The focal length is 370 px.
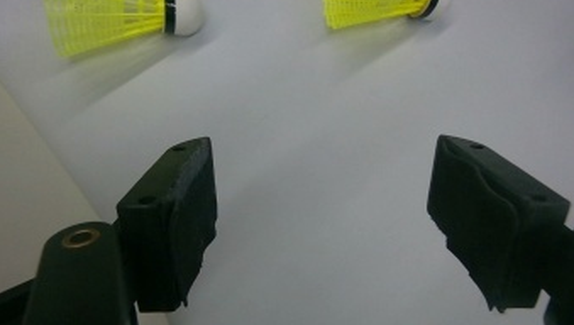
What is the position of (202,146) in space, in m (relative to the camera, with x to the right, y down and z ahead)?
(-0.023, -0.004, 0.103)

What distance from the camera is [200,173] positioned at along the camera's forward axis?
9.6 cm

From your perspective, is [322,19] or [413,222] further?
[322,19]

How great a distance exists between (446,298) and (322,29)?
18.6cm

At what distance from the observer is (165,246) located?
7.5 cm

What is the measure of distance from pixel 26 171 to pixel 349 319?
0.194m

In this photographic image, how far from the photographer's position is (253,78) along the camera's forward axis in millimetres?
235

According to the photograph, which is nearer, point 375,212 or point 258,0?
point 375,212

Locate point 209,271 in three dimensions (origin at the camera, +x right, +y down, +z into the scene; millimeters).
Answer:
(-42, 60, 199)

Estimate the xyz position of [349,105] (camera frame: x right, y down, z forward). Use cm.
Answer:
(4.0, -3.6, 23.5)

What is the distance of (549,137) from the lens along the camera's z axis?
0.788 feet

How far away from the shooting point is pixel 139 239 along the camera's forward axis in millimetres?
75

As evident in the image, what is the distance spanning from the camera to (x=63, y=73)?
226 millimetres

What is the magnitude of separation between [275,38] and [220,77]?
0.045 m

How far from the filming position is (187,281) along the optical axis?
0.271 feet

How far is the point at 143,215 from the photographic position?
74 millimetres

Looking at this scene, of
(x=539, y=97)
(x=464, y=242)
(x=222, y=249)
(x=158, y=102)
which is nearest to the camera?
(x=464, y=242)

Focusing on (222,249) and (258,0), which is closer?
(222,249)

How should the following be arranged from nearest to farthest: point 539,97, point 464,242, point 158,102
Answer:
1. point 464,242
2. point 158,102
3. point 539,97

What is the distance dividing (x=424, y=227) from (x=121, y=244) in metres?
0.184

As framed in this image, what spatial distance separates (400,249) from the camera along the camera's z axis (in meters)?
0.210

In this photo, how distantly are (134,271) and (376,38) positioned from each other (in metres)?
0.225

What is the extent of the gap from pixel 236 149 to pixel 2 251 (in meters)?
0.131
